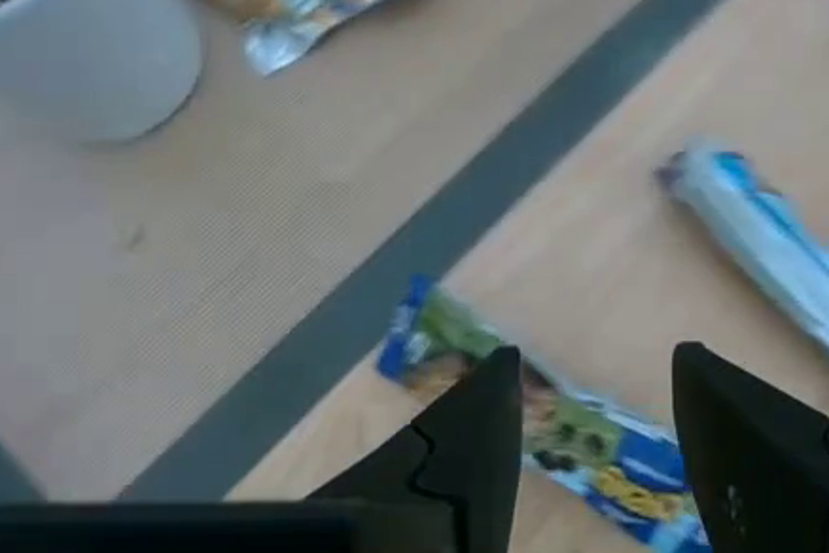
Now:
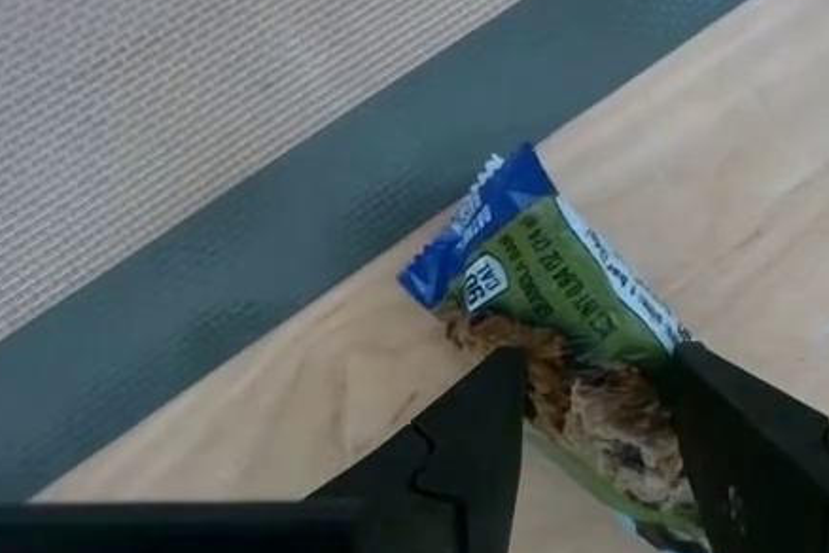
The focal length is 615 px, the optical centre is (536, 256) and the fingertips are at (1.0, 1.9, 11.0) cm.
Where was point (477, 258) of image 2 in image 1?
[413, 336]
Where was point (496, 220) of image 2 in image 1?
[416, 312]
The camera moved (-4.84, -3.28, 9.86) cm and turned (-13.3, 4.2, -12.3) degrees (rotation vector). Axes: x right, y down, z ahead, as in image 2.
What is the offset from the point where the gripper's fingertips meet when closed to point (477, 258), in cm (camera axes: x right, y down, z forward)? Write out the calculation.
In image 1: (413, 336)
Lens distortion: small
With the camera's turn undone = (413, 336) rotated by (13.3, -4.2, 12.3) degrees = (366, 160)
Parallax in x = 366 - 477 = -111 px
Pixels from centre = 366 - 536 = -170 px
Depth = (focal length * move right - pixels from centre * move ahead) / parallax = (615 * (-4.84) - (-170) * 9.86) / (-111) = (-2976.6 - (-1676.2)) / (-111) = -1300.4 / (-111) = 11.7 cm
Right of the camera = (x - centre x) * depth / focal length = (477 - 536) * 11.7 / 615 = -1.1 cm
Down from the camera = (y - centre y) * depth / focal length = (258 - 256) * 11.7 / 615 = 0.0 cm
Offset = (right, down, depth) - fingertips = (-1.1, 0.0, 11.7) - (1.0, 1.9, 11.0) = (-2.1, -1.9, 0.7) cm
Between the fingers? maybe
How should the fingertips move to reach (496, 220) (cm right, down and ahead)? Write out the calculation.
In image 1: (416, 312)
Lens distortion: small
With the camera's turn undone = (416, 312) rotated by (13.3, -4.2, 12.3) degrees = (373, 136)
Parallax in x = 373 - 496 = -123 px
Pixels from centre = 373 - 536 = -163 px
Depth = (focal length * move right - pixels from centre * move ahead) / parallax = (615 * (-4.84) - (-163) * 9.86) / (-123) = (-2976.6 - (-1607.18)) / (-123) = -1369.42 / (-123) = 11.1 cm
Right of the camera = (x - centre x) * depth / focal length = (496 - 536) * 11.1 / 615 = -0.7 cm
Down from the camera = (y - centre y) * depth / focal length = (220 - 256) * 11.1 / 615 = -0.6 cm
Offset = (right, down, depth) - fingertips = (-0.7, -0.6, 11.1) - (1.0, 1.9, 11.0) = (-1.7, -2.5, 0.1) cm
Between the fingers? no
